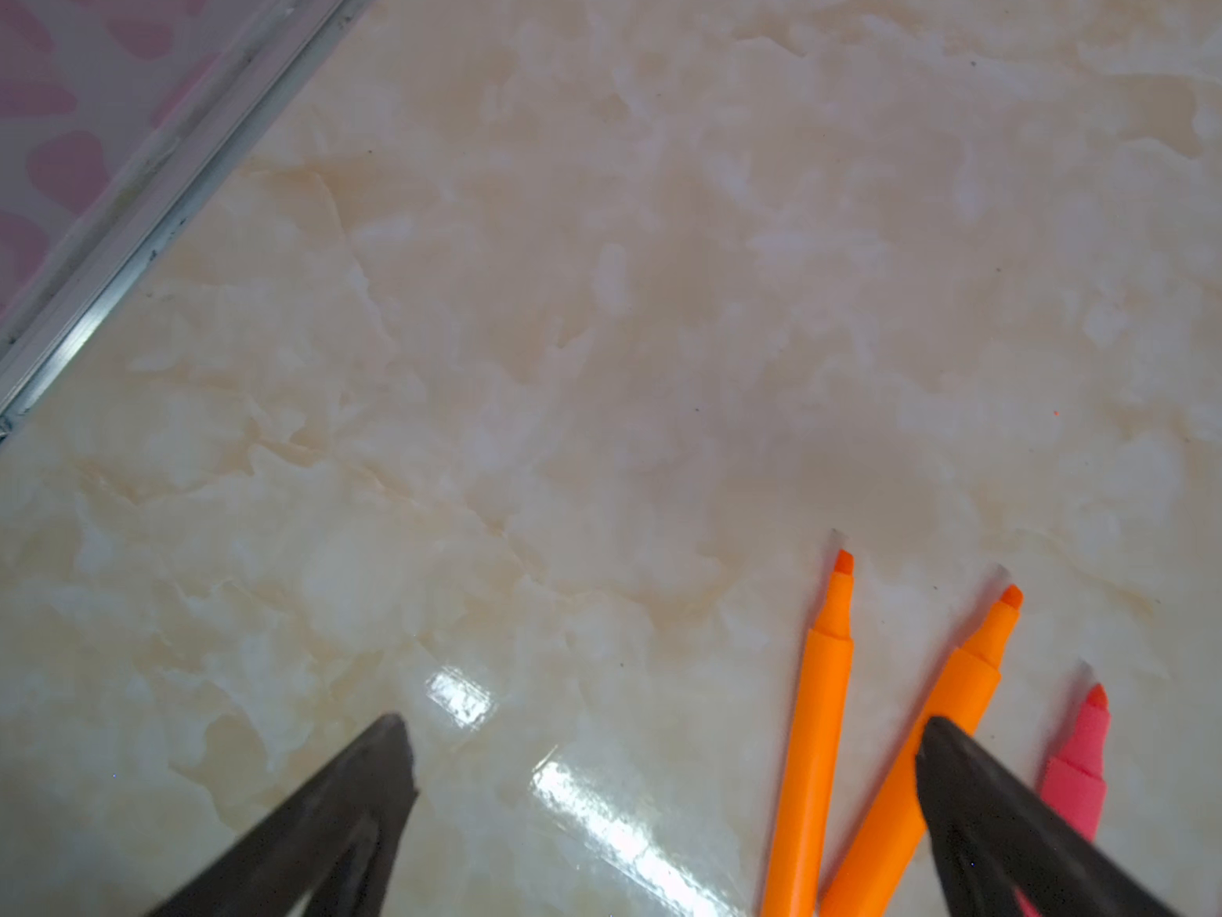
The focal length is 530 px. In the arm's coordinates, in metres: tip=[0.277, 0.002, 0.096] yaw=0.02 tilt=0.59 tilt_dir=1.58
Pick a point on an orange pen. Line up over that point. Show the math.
Orange pen: at (893, 827)
Where the gripper would land: (650, 636)
Gap right in the picture ≈ 0.081 m
Gap up in the picture ≈ -0.058 m
Picture right, in the arm's axes = (cos(yaw), sin(yaw)) = (cos(0.02), sin(0.02)) = (1.000, 0.020)
Picture up, in the arm's axes = (-sin(yaw), cos(yaw)) = (-0.020, 1.000)
Move = gap right × picture right + gap up × picture up = 0.081 × (1.000, 0.020) + (-0.058) × (-0.020, 1.000) = (0.082, -0.056) m
New position = tip + move = (0.277, 0.002) + (0.082, -0.056) = (0.359, -0.054) m
Length of the move = √(0.082² + (-0.056)²) = 0.099 m
Already lined up (within 0.02 m)? 0.099 ≥ 0.02, so no
